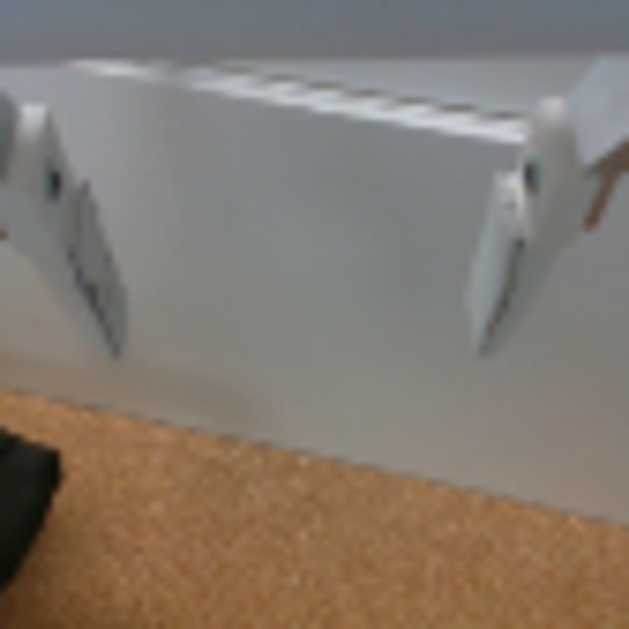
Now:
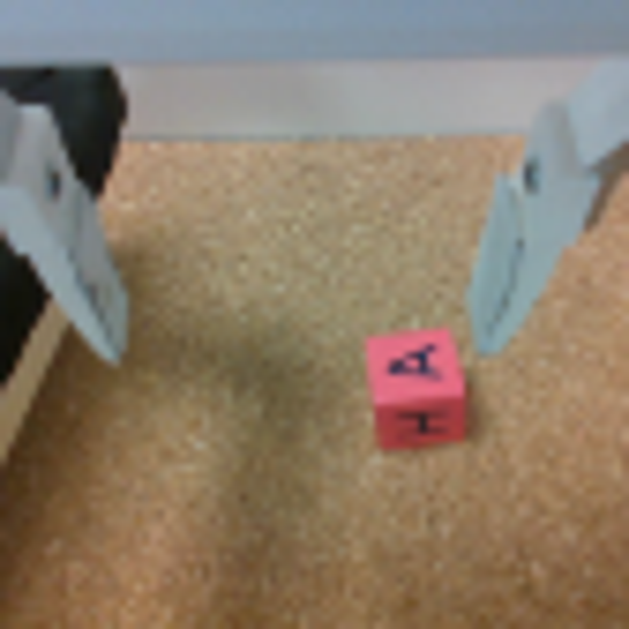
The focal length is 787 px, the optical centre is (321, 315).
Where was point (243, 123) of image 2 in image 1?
[172, 412]
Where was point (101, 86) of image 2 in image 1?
[45, 474]
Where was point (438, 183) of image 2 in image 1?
[326, 509]
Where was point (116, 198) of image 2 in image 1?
hidden
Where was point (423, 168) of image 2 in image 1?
[316, 490]
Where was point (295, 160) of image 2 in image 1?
[209, 457]
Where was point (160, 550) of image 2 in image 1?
out of view
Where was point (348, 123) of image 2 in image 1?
[262, 433]
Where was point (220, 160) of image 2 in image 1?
[144, 442]
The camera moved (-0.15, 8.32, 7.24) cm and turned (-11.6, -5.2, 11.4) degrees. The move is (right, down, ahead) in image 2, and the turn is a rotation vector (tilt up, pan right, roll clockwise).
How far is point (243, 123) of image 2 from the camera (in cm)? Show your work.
Match in image 1: (172, 412)
Lens distortion: small
With the camera's turn undone = (172, 412) rotated by (11.6, 5.2, -11.4) degrees = (251, 273)
Disparity in y = 273 − 123 = 150 px
Pixels from centre = 273 − 315 = -42 px
Depth = (focal length × move down − pixels from centre × move ahead) ÷ disparity = (787 × 8.32 − (-42) × 7.24) ÷ 150 = (6547.84 − (-304.08)) ÷ 150 = 6851.92 ÷ 150 = 45.7 cm
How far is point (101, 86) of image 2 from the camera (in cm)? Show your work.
Match in image 1: (45, 474)
Lens distortion: small
With the camera's turn undone = (45, 474) rotated by (11.6, 5.2, -11.4) degrees = (148, 353)
Disparity in y = 353 − 86 = 267 px
Pixels from centre = 353 − 315 = 38 px
Depth = (focal length × move down − pixels from centre × move ahead) ÷ disparity = (787 × 8.32 − 38 × 7.24) ÷ 267 = (6547.84 − 275.12) ÷ 267 = 6272.72 ÷ 267 = 23.5 cm
